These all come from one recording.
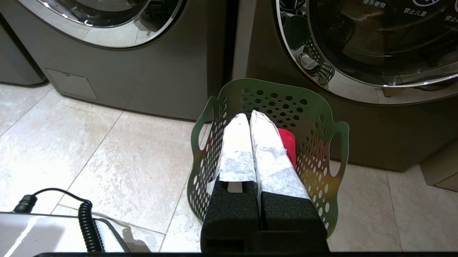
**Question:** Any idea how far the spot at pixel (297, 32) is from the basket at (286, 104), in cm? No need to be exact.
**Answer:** That's roughly 21cm.

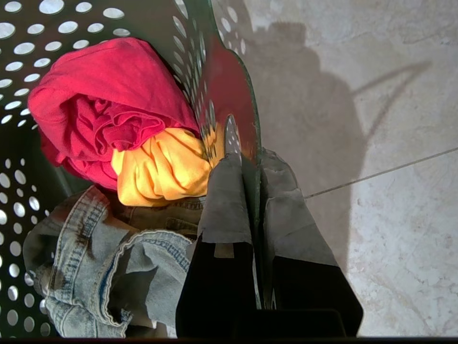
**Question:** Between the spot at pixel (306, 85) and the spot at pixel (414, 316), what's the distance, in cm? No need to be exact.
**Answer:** roughly 41cm

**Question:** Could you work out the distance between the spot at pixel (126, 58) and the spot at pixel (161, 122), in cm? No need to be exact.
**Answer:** 6cm or so.

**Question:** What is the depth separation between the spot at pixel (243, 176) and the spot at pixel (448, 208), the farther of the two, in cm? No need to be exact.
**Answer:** 36cm, approximately.

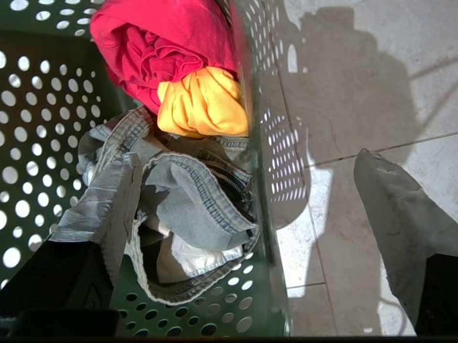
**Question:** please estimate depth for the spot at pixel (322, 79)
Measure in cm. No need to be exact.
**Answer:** 45cm from the camera.

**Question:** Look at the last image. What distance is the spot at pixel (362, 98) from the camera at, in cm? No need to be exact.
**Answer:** Close to 45cm.

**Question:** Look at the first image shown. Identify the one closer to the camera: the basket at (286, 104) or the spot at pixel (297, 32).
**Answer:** Closer: the spot at pixel (297, 32)

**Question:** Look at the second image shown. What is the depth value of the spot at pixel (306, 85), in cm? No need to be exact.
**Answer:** 45cm.

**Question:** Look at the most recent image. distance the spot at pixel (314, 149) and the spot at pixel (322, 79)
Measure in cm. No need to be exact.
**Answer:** Somewhere around 10cm.

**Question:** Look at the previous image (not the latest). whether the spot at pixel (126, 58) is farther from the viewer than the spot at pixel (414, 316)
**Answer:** nope

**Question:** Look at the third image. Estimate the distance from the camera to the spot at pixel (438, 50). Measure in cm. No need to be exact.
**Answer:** Its depth is about 43cm.

